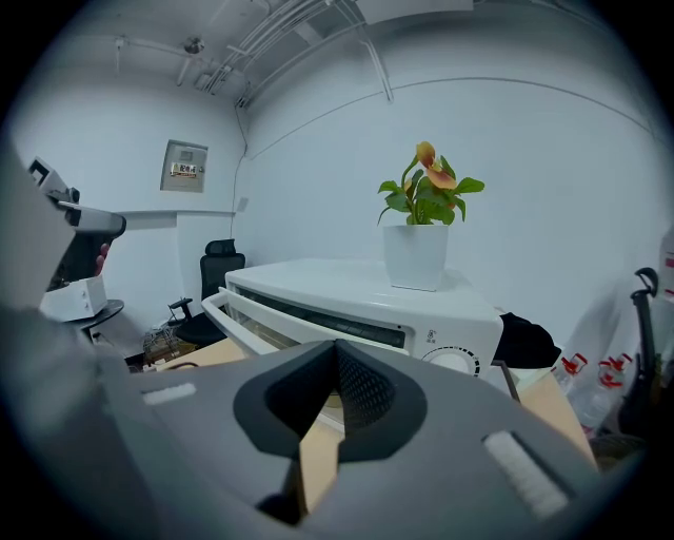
The spot at <409, 349> is at a depth of 127 millimetres.
The distance of the spot at <379, 272> from the spot at <413, 198> is about 132 millimetres.
Seen from the camera, of the spot at <399, 153> and the spot at <217, 334> the further one is the spot at <217, 334>.
Seen from the camera, the spot at <378, 239> lies at a depth of 950 millimetres.
The spot at <413, 198> is at a depth of 153 millimetres.
The camera is separated from the spot at <379, 272> by 255 millimetres.
The camera's distance to the spot at <259, 230> comes out to 1589 millimetres.
